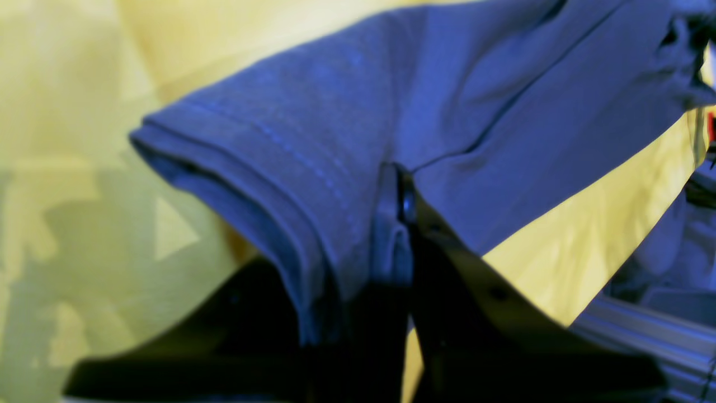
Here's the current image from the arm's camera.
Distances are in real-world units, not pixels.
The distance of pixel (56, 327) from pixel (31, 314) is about 0.9 cm.
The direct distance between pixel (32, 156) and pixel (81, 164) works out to 1.3 cm.
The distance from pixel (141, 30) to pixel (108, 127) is 3.7 cm.
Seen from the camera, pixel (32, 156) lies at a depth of 9.9 cm.
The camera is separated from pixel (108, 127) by 10.7 cm.
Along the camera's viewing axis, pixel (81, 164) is 10.5 cm out.
